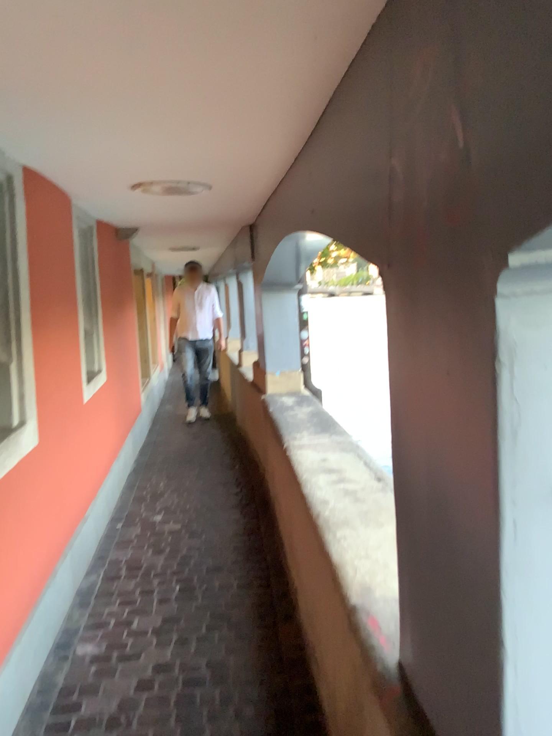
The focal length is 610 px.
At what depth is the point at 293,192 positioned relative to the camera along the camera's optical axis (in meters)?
2.77

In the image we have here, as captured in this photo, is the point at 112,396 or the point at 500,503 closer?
the point at 500,503

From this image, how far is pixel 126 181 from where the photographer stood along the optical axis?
2.99 meters

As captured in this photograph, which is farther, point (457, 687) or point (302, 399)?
point (302, 399)

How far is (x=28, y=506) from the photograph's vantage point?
7.62ft

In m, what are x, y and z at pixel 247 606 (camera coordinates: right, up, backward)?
(-0.13, -1.13, -2.79)

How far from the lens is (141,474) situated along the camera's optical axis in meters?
4.74

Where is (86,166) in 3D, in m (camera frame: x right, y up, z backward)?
(-0.82, 0.84, -2.65)

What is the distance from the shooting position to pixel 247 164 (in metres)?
2.60

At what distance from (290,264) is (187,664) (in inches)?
102

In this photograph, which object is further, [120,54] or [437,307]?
[120,54]

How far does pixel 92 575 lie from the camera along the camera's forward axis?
3143mm

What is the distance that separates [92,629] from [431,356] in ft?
7.43

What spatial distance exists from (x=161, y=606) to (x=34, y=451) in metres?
0.97

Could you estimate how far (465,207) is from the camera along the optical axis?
83 centimetres

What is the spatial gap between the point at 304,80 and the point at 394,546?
4.10ft

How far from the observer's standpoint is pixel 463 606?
958mm

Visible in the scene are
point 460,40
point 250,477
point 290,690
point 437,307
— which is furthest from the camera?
point 250,477

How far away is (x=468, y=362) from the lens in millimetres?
850

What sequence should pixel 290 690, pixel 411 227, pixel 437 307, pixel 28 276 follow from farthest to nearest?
1. pixel 28 276
2. pixel 290 690
3. pixel 411 227
4. pixel 437 307

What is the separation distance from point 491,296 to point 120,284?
13.8ft

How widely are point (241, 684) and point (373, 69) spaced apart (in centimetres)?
208

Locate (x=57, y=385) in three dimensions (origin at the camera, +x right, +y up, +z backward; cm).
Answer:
(-101, -12, -282)
